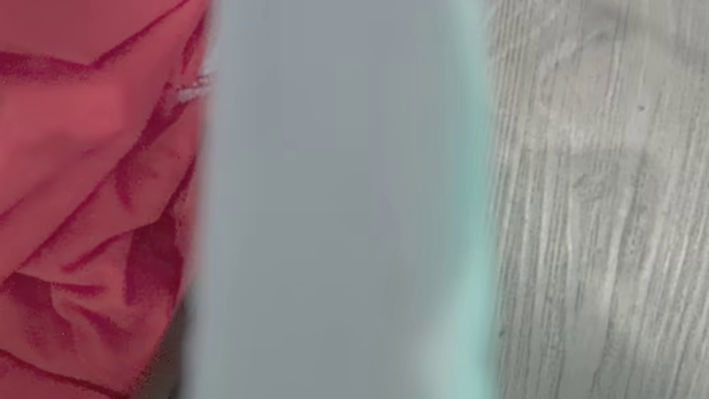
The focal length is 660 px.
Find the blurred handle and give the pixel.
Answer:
[349,105]

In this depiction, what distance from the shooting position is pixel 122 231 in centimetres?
16.3

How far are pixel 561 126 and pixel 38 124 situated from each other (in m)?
0.187

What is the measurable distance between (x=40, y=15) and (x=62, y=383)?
9.4 cm

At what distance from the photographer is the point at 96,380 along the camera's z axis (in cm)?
16.6

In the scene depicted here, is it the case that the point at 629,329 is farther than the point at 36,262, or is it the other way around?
the point at 629,329

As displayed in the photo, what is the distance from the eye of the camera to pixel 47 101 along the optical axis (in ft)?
0.431

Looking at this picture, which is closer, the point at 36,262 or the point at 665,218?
the point at 36,262

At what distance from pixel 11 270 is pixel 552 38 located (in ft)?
0.644

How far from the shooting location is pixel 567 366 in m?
0.270

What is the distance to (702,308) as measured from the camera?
0.267m

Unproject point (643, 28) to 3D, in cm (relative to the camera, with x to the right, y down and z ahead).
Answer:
(10.5, -6.2, 24.8)

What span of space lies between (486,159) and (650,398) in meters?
0.110

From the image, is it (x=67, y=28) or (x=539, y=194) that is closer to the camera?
(x=67, y=28)

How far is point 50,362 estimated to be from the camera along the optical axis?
0.166m

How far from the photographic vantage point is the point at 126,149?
0.473 feet

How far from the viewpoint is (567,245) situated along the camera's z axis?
261mm

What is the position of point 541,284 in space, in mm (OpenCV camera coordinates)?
(69, 31, 264)
